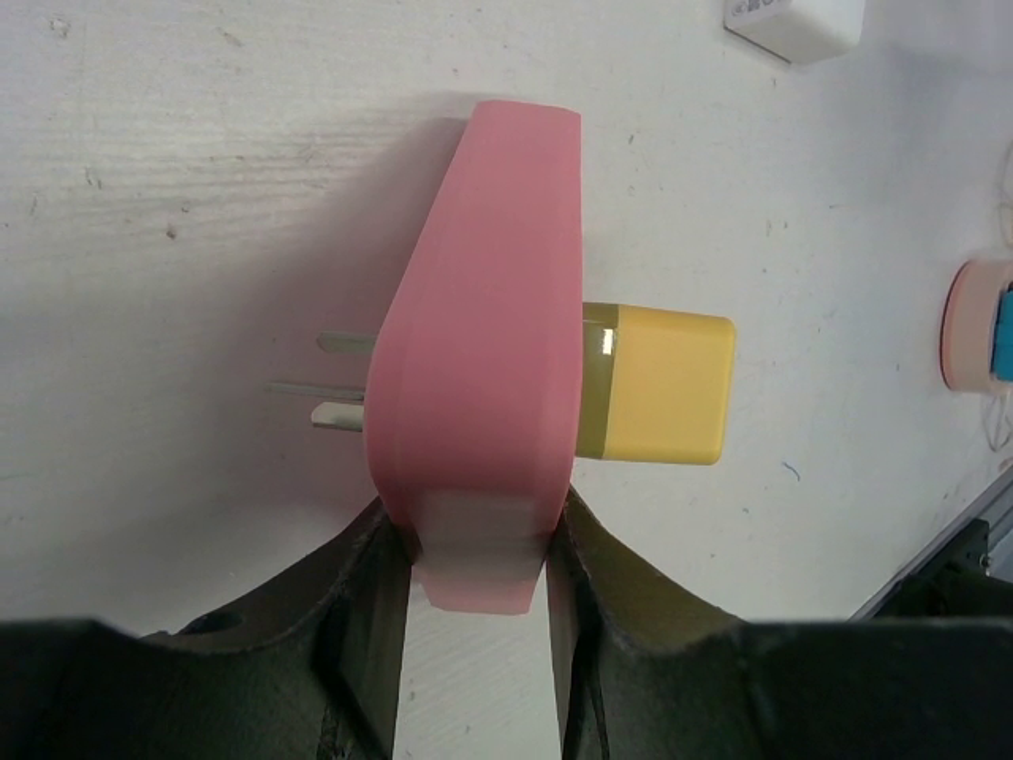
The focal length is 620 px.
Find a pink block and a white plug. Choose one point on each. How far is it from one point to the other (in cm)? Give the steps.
Pink block: pixel (472, 388), depth ≈ 9.1 cm
White plug: pixel (800, 30), depth ≈ 25.0 cm
Gap across the image ≈ 19.0 cm
Depth gap = 25.0 − 9.1 = 15.9 cm
Straight-line distance = √(gap across the image² + depth gap²) = √(19.0² + 15.9²) = 24.8 cm
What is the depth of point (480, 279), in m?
0.102
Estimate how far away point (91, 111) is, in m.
0.133
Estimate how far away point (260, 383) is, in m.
0.162
